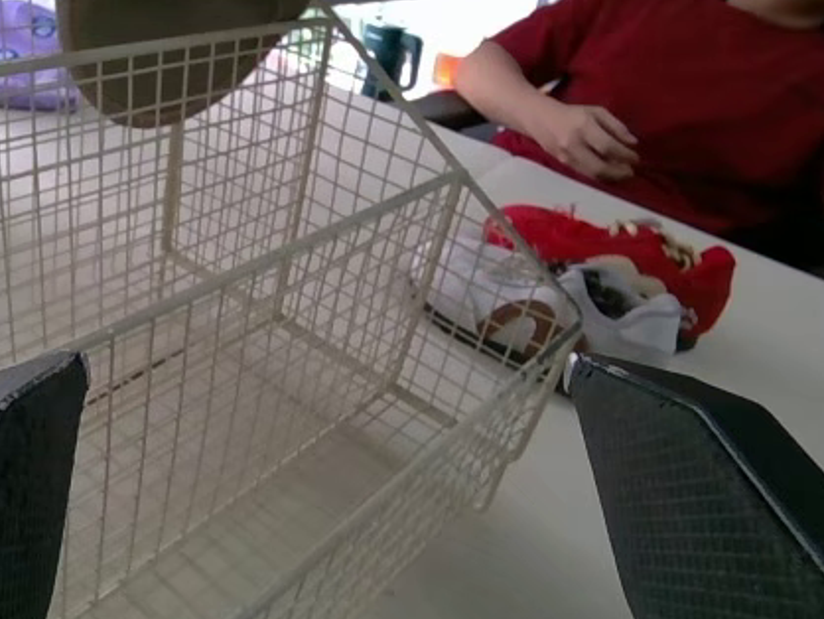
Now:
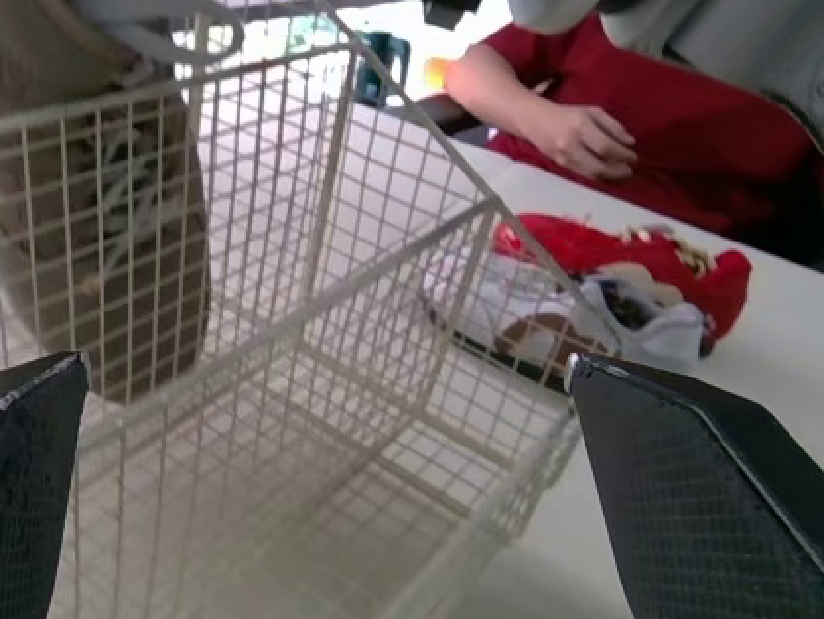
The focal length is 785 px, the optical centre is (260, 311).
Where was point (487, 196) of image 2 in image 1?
[455, 169]
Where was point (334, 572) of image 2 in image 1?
[301, 536]
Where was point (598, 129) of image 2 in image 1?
[601, 129]
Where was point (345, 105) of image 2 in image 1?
[321, 80]
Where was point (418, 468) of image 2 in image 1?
[386, 437]
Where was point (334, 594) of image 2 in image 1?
[299, 556]
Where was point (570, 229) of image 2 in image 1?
[560, 221]
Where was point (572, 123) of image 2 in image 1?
[576, 122]
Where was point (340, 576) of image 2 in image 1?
[306, 540]
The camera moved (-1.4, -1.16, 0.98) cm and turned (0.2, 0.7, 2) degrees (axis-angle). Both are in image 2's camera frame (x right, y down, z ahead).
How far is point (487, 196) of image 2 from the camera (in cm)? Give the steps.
In image 1: (455, 169)
Lens distortion: small
Corrected for the turn = (455, 169) rotated by (-0.2, -0.7, -2) degrees = (440, 166)
Disparity in x = 440 - 487 = -47 px
Pixels from centre = 440 - 260 = 180 px
Depth = (focal length * move right - pixels from centre * move ahead) / disparity = (785 * (-1.4) - 180 * 0.98) / (-47) = (-1099 - 176.4) / (-47) = -1275.4 / (-47) = 27.1 cm
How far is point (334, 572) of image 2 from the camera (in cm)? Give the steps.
In image 1: (301, 536)
Lens distortion: small
Corrected for the turn = (301, 536) rotated by (-0.2, -0.7, -2) degrees = (299, 537)
Disparity in x = 299 - 334 = -35 px
Pixels from centre = 299 - 260 = 39 px
Depth = (focal length * move right - pixels from centre * move ahead) / disparity = (785 * (-1.4) - 39 * 0.98) / (-35) = (-1099 - 38.22) / (-35) = -1137.22 / (-35) = 32.5 cm
